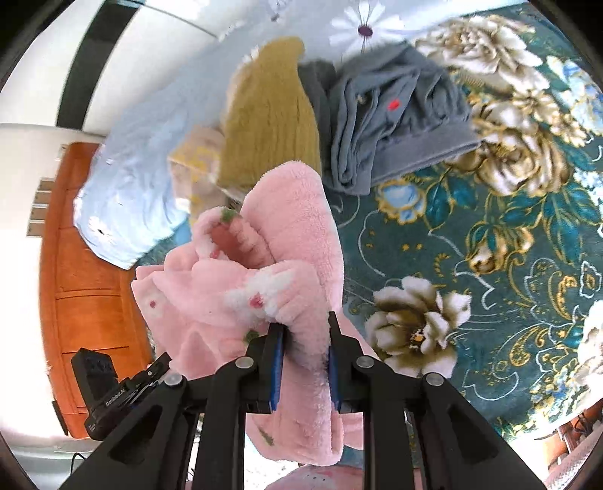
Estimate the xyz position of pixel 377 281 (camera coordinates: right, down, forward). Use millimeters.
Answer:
(103, 35, 300)

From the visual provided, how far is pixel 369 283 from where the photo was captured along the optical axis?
306 mm

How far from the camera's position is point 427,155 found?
0.813 feet

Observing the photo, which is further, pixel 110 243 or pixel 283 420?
pixel 110 243

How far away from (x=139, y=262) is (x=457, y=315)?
122.7cm

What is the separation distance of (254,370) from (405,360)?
27.1 centimetres

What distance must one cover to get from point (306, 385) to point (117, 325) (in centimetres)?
113.3

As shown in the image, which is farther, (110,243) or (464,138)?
(110,243)

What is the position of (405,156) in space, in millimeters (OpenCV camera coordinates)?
(138, -130, 264)

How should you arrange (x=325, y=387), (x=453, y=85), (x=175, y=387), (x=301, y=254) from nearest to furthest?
(x=175, y=387) < (x=325, y=387) < (x=301, y=254) < (x=453, y=85)

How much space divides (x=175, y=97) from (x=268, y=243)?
972 mm

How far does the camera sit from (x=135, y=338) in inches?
33.57

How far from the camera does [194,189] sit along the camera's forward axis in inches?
19.55

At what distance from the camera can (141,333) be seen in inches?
35.11

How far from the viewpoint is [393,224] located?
291 mm

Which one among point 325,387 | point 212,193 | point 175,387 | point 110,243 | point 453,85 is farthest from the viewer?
point 110,243

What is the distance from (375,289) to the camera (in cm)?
30.1

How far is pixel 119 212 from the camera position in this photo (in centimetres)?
67.4

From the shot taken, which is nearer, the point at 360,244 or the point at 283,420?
the point at 283,420

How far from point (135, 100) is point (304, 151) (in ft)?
3.909

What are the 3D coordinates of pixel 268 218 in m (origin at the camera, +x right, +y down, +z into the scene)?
(-0.020, -0.023, 0.140)

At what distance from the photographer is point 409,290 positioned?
27.3 cm

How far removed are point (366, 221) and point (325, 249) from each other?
209 millimetres
